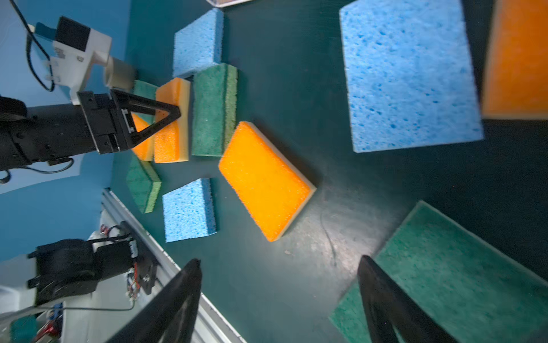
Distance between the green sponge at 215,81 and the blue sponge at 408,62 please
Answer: The green sponge at 215,81 and the blue sponge at 408,62 sit about 8.4 inches from each other.
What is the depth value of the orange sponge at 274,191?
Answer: The orange sponge at 274,191 sits 7.8 inches from the camera.
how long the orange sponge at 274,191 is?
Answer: In real life, the orange sponge at 274,191 is about 4.6 inches long.
